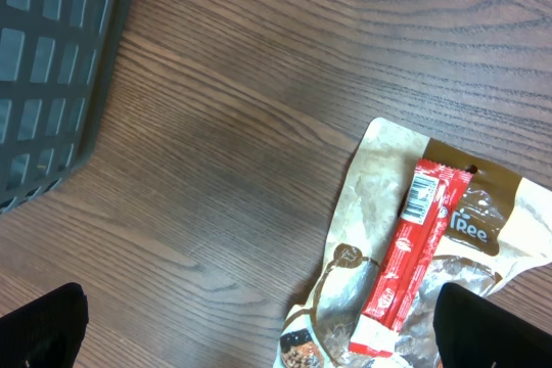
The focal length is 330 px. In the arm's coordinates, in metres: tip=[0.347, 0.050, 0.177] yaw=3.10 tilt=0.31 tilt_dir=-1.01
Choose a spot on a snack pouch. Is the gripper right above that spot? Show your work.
Snack pouch: at (500, 240)
Spot straight below the gripper: (293, 182)
Gap right in the picture: about 0.147 m
Gap up in the picture: about -0.031 m
Picture right, in the arm's axes = (cos(yaw), sin(yaw)) = (cos(3.10), sin(3.10)) = (-0.999, 0.042)
Picture up, in the arm's axes = (-sin(yaw), cos(yaw)) = (-0.042, -0.999)
Move = gap right * picture right + gap up * picture up = 0.147 * (-0.999, 0.042) + (-0.031) * (-0.042, -0.999) = (-0.146, 0.037) m
Goal = tip + move = (0.347, 0.050) + (-0.146, 0.037) = (0.201, 0.087) m
Length of the move = sqrt((-0.146)^2 + 0.037^2) = 0.151 m
Lined up (within 0.02 m)? 0.151 >= 0.02, so no
